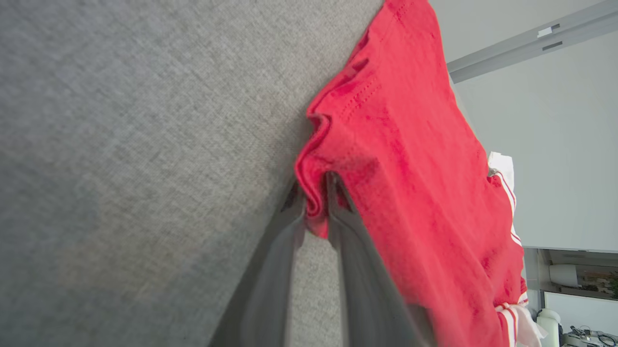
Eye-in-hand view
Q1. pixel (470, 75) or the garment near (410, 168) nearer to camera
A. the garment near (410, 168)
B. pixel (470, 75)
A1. A.

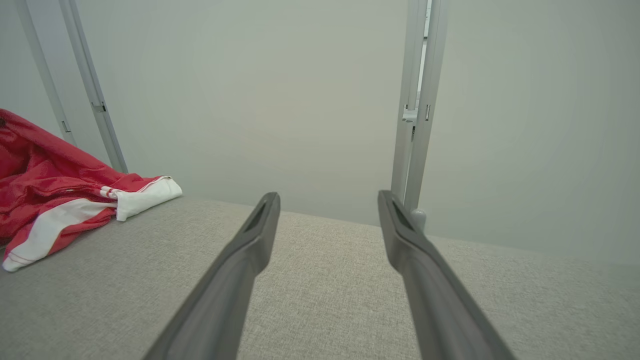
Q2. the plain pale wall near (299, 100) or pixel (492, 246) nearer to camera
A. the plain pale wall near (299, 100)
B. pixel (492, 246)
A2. B.

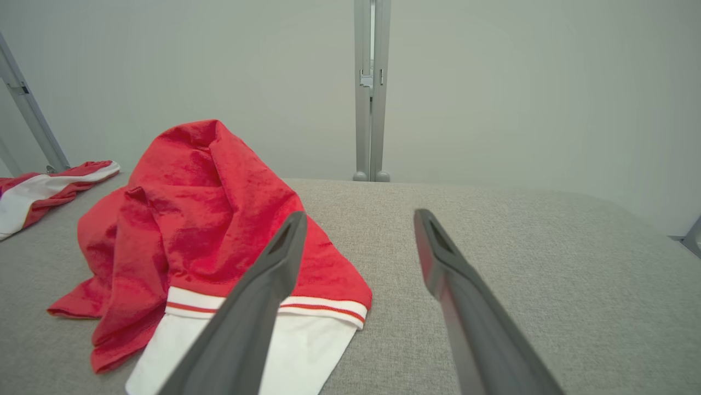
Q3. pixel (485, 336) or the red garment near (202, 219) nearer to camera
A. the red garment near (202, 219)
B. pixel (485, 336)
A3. B.

